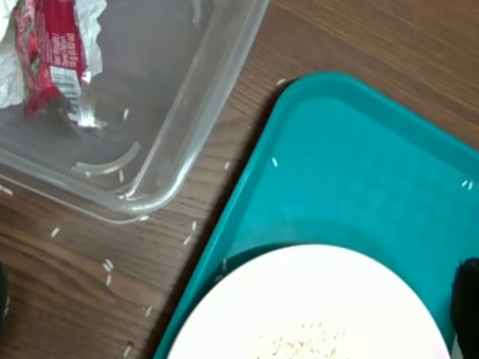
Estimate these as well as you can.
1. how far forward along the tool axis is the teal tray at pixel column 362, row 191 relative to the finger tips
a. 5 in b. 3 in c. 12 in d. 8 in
d.
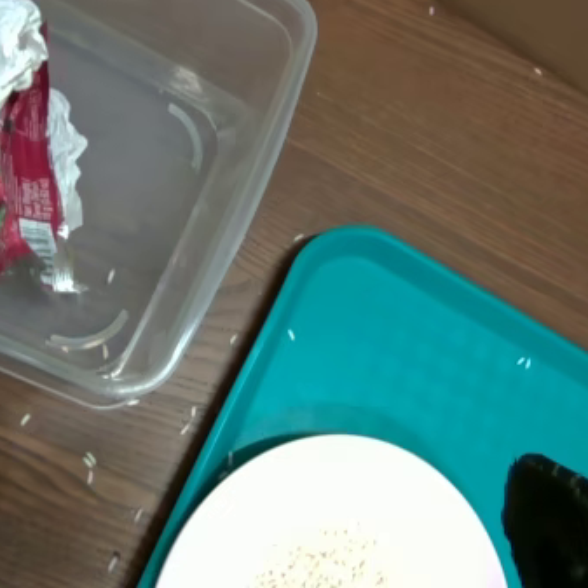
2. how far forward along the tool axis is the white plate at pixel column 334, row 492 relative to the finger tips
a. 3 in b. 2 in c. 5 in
c.
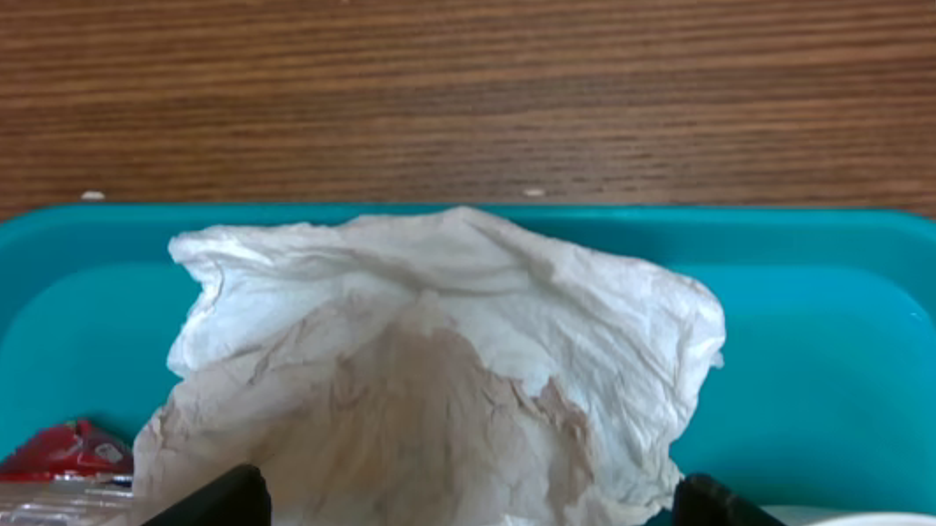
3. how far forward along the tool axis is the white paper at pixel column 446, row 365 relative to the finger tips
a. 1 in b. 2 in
b.
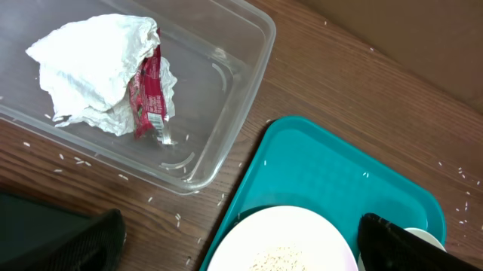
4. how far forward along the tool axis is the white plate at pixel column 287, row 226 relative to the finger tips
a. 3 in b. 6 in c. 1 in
b.
